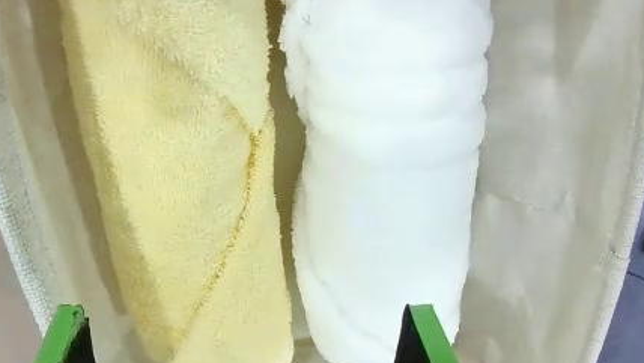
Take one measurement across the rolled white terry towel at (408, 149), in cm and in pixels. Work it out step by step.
True span ≈ 7.0 cm
Edge pixels: (306, 149), (480, 149)
Span in the image = 480 − 306 = 174 px
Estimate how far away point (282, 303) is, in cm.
25.4
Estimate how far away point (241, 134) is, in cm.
19.5
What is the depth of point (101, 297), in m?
0.205
